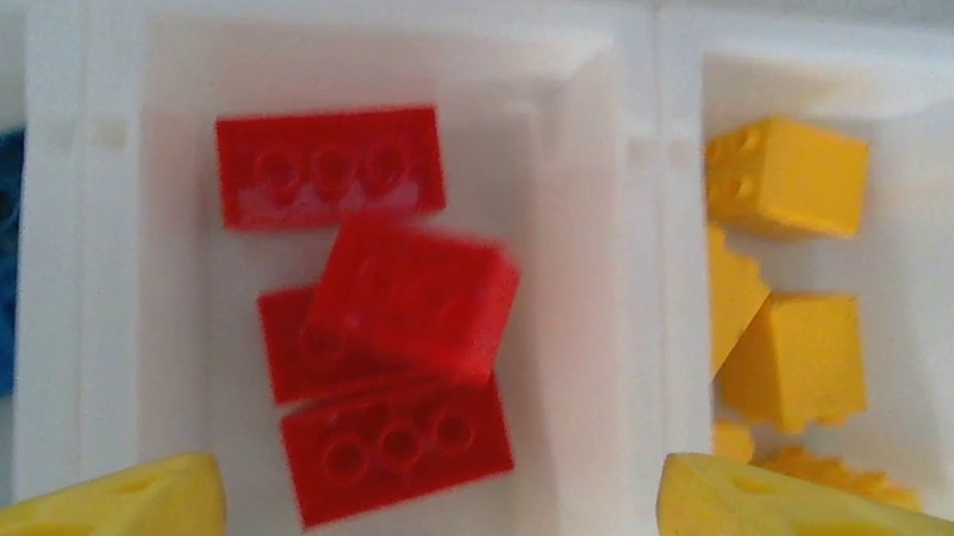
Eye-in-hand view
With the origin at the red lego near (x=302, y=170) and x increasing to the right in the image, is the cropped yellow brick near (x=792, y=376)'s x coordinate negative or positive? positive
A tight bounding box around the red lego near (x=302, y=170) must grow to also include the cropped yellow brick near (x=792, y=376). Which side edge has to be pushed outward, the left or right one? right
